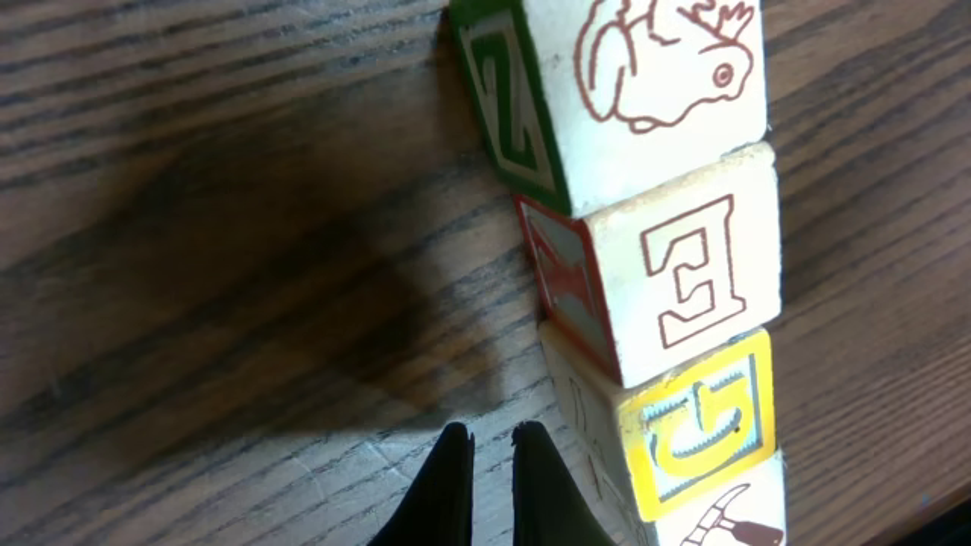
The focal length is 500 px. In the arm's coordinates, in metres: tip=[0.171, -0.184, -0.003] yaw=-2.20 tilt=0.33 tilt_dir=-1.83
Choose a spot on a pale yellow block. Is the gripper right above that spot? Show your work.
Pale yellow block: at (675, 433)
Spot straight below the gripper: (467, 417)
Offset right in the picture ~ 0.028 m
Offset up in the picture ~ 0.011 m, after correcting for the viewing angle (in raw pixels, the point is below the landing spot)
Picture right, in the arm's axes = (cos(yaw), sin(yaw)) = (cos(-2.20), sin(-2.20)) = (-0.589, -0.808)
Picture up, in the arm's axes = (-sin(yaw), cos(yaw)) = (0.808, -0.589)
Move = offset right * picture right + offset up * picture up = 0.028 * (-0.589, -0.808) + 0.011 * (0.808, -0.589) = (-0.008, -0.029) m
Goal = tip + move = (0.171, -0.184) + (-0.008, -0.029) = (0.163, -0.213) m
Length of the move = sqrt((-0.008)**2 + (-0.029)**2) = 0.030 m
Lined up (within 0.02 m)? 0.030 >= 0.02, so no
